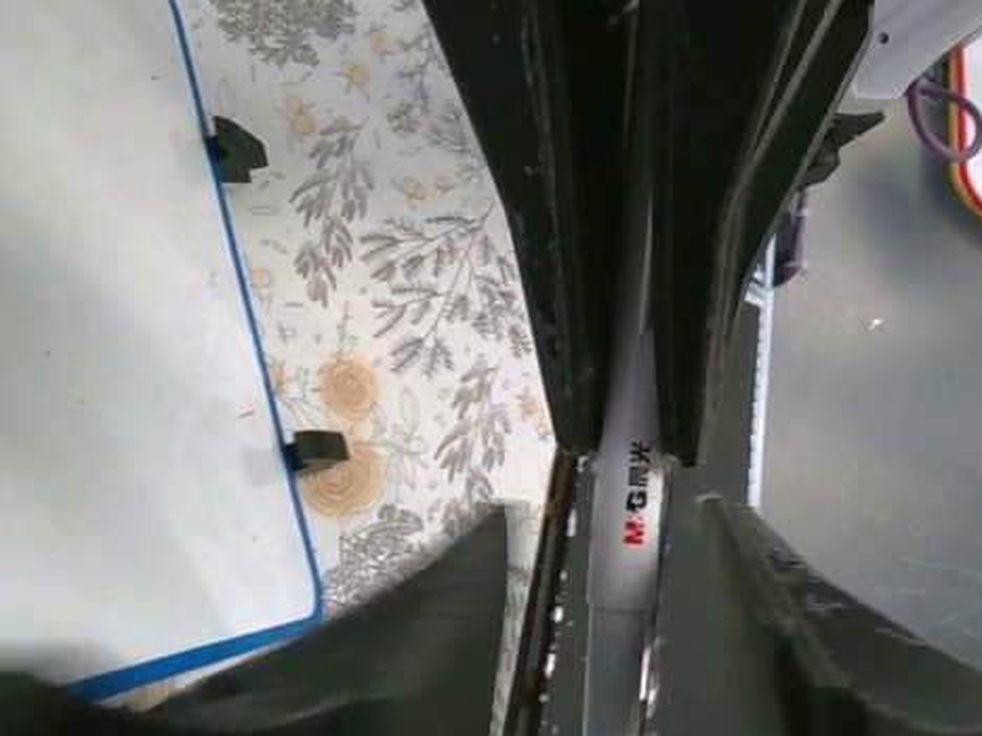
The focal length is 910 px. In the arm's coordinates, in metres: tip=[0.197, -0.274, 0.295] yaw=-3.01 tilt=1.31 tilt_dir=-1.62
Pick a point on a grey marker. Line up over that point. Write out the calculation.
Grey marker: at (625, 528)
Where the gripper would land: (613, 525)
Gap right in the image ≈ -0.007 m
Gap up in the image ≈ -0.005 m
Image right, in the arm's axes = (cos(yaw), sin(yaw)) = (cos(-3.01), sin(-3.01)) = (-0.991, -0.131)
Image up, in the arm's axes = (-sin(yaw), cos(yaw)) = (0.131, -0.991)
Move = gap right × image right + gap up × image up = -0.007 × (-0.991, -0.131) + (-0.005) × (0.131, -0.991) = (0.006, 0.006) m
Target = tip + move = (0.197, -0.274) + (0.006, 0.006) = (0.203, -0.268) m
Length of the move = √(0.006² + 0.006²) = 0.008 m
Lined up already (within 0.02 m)? 0.008 < 0.02, so yes
